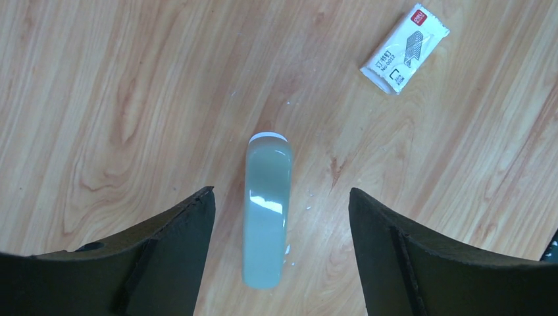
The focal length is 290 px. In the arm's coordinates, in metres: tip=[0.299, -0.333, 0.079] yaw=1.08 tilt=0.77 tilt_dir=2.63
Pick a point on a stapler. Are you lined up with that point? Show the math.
Stapler: at (266, 218)
Where the gripper would land, going straight down: (280, 186)
Error right in the image ~ -0.008 m
Error up in the image ~ -0.021 m
Image right, in the arm's axes = (cos(yaw), sin(yaw)) = (cos(1.08), sin(1.08)) = (0.471, 0.882)
Image up, in the arm's axes = (-sin(yaw), cos(yaw)) = (-0.882, 0.471)
Move = error right * image right + error up * image up = -0.008 * (0.471, 0.882) + (-0.021) * (-0.882, 0.471) = (0.015, -0.017) m
New position = tip + move = (0.299, -0.333) + (0.015, -0.017) = (0.314, -0.350) m
Length of the move = sqrt(0.015**2 + (-0.017)**2) = 0.023 m
Lined up (within 0.02 m)? 0.023 >= 0.02, so no
